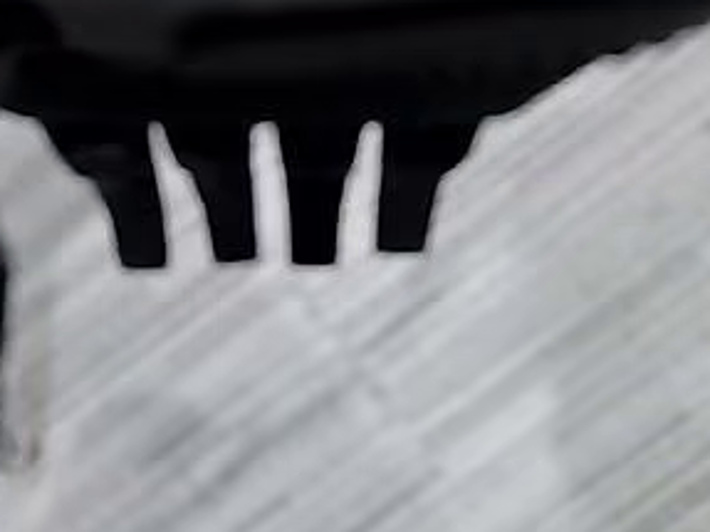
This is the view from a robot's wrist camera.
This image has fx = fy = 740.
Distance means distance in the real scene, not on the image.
distance from the spot at (436, 58) to the spot at (236, 394) = 22.5 inches
dist the spot at (320, 6) to the spot at (206, 179) = 2.3 inches
farther of the spot at (320, 6) and the spot at (449, 424) = The spot at (449, 424)
viewer distance to the spot at (651, 515) = 23.2 inches
the spot at (139, 520) camera distance = 23.9 inches
camera distance the spot at (236, 394) minus the spot at (436, 58) = 21.5 inches
the spot at (206, 179) camera range = 4.4 inches
